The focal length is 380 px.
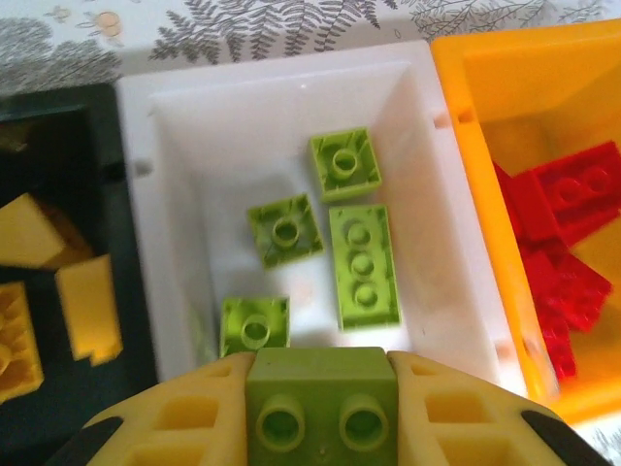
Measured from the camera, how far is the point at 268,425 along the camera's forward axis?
75 mm

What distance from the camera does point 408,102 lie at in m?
0.155

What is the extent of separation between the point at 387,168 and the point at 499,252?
0.073 meters

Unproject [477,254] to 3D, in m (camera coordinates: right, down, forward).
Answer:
(0.060, 0.008, 0.138)

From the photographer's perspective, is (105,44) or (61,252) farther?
(105,44)

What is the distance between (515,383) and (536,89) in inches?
5.85

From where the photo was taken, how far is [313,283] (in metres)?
0.205

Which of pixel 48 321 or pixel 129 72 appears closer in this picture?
pixel 48 321

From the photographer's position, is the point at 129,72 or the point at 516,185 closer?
the point at 516,185

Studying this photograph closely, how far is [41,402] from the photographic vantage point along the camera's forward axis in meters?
0.180

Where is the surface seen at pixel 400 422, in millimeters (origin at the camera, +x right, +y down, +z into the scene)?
(17, 36, 72)

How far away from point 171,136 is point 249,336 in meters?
0.094

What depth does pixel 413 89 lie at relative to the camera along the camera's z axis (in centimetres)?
14.9

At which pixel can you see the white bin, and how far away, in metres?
(176, 127), 0.153 metres

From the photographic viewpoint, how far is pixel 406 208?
0.589 feet

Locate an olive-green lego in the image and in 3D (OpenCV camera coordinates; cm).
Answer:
[320, 409], at (0.1, 3.5, 7.4)

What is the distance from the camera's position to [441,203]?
146 millimetres

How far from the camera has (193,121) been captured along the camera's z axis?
153 mm

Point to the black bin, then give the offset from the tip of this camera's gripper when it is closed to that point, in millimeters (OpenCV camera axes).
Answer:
(49,136), offset (-101, -71, 47)

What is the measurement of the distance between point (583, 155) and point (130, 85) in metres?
0.195
